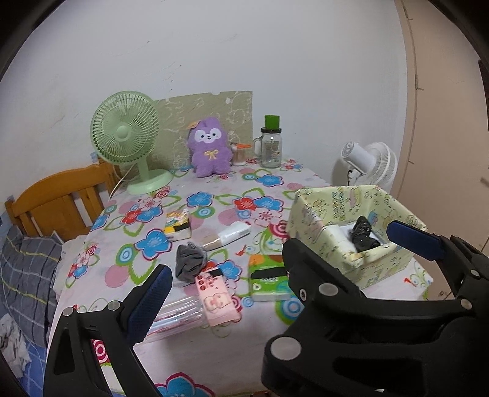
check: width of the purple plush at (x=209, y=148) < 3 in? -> No.
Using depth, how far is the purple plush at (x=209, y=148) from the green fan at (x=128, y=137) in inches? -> Looks like 10.5 in.
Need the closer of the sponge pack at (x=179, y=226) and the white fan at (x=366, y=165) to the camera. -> Should be the sponge pack.
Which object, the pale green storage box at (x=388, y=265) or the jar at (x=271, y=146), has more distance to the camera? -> That's the jar.
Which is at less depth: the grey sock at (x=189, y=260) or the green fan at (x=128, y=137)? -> The grey sock, it seems.
